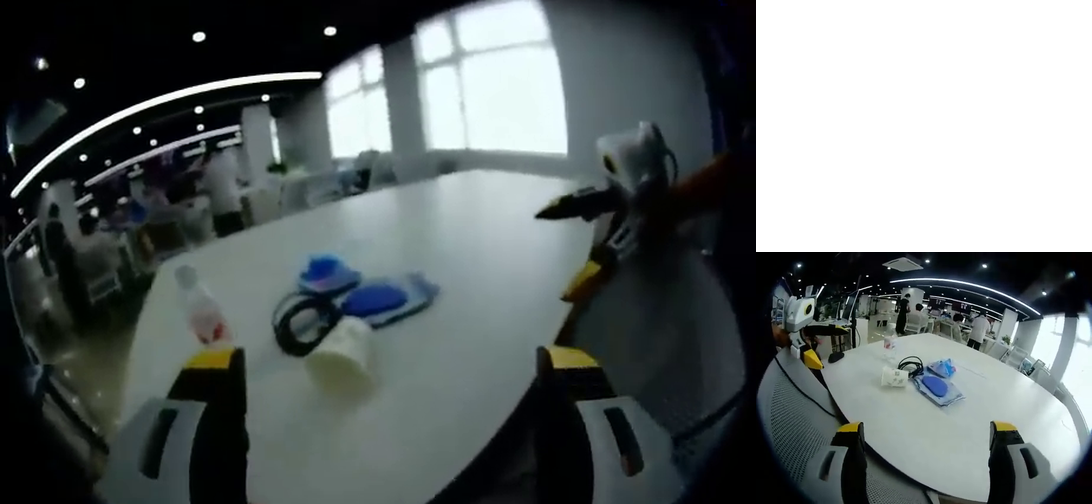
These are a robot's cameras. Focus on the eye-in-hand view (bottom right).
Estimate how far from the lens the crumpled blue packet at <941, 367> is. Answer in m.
Approximately 0.446 m.
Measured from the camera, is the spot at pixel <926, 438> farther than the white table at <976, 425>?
No.
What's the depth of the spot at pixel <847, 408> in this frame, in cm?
Approximately 24.1 cm.
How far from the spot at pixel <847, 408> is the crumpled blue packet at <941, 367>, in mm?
Approximately 370 mm.
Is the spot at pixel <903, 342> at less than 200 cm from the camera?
Yes.
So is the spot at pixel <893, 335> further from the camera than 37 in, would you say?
No.
